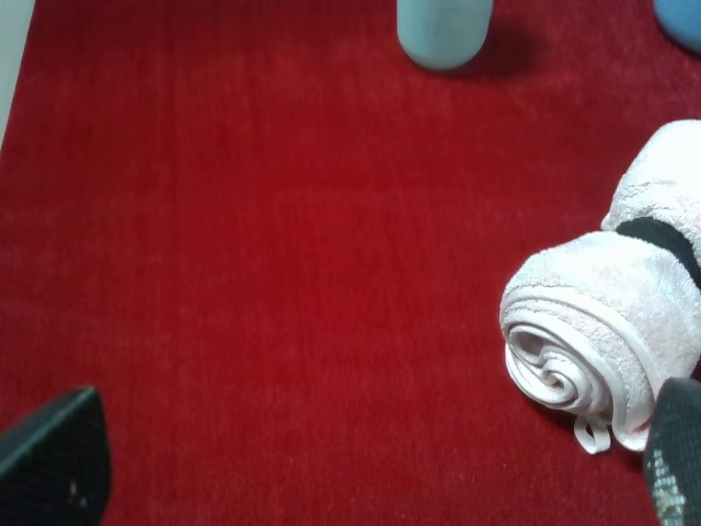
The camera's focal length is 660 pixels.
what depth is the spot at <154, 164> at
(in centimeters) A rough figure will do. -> 47
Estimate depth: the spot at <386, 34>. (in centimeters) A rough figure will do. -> 53
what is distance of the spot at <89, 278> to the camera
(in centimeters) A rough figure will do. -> 43
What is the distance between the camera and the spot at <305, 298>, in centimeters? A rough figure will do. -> 41
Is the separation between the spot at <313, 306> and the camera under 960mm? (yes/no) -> yes
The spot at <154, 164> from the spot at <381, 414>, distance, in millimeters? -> 240
